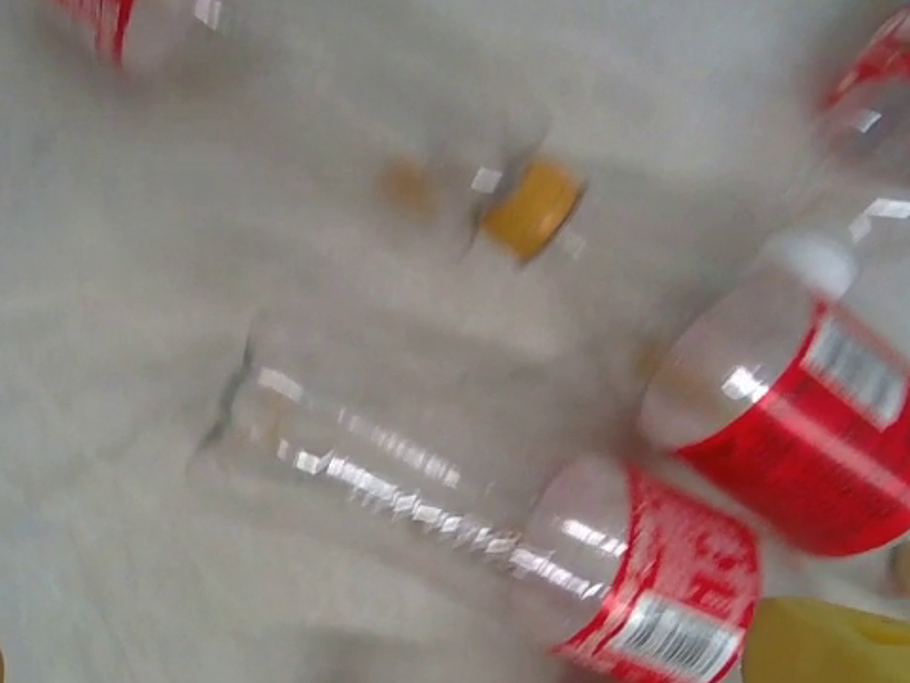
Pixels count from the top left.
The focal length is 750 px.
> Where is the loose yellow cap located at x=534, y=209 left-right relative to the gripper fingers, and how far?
From here, 5.1 centimetres right.
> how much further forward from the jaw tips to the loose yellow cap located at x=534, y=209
That'd be 15.2 centimetres.
